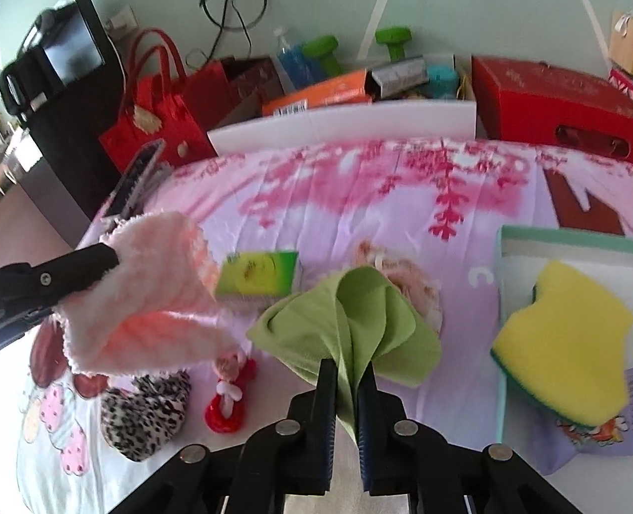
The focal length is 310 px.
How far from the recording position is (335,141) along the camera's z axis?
0.403 metres

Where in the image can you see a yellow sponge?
(566, 335)

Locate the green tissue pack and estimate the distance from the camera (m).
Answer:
(259,273), 0.229 m

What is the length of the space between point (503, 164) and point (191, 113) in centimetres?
45.7

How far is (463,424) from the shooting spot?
0.463 ft

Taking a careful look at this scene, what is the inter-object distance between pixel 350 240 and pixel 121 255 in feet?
0.600

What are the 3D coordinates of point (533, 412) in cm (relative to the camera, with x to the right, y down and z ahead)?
(12.5, 8.7, 12.8)

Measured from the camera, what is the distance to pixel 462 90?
1.354 ft

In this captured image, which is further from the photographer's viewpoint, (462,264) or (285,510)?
(462,264)

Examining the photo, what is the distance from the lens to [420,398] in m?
0.160

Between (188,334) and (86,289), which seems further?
(188,334)

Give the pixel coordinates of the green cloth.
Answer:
(351, 320)

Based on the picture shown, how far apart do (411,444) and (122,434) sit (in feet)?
0.596

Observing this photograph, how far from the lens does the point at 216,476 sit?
6.0 centimetres

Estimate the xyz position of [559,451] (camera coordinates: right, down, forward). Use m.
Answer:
(0.122, 0.096, 0.094)

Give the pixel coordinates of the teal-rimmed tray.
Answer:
(611, 240)

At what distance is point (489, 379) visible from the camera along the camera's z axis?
154mm

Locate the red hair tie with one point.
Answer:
[227, 407]

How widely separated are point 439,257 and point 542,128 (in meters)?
0.315

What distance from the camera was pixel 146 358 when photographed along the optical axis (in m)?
0.131

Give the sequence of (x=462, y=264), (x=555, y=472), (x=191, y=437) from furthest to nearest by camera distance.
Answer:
(x=462, y=264), (x=191, y=437), (x=555, y=472)

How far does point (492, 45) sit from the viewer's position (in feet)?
1.473

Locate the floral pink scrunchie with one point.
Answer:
(409, 285)
